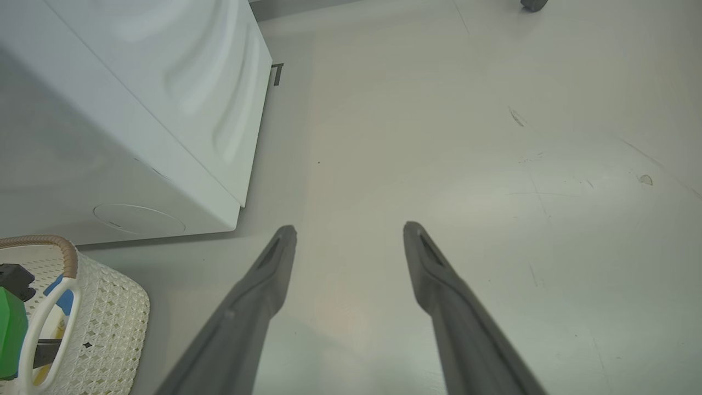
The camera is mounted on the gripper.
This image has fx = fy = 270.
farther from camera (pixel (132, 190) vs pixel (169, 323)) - Pixel (169, 323)
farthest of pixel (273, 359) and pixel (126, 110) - Pixel (273, 359)
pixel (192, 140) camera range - 33 centimetres
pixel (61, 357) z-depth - 25 centimetres
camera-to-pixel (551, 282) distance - 32 centimetres
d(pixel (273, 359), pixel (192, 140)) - 29 centimetres
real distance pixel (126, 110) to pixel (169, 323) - 29 centimetres
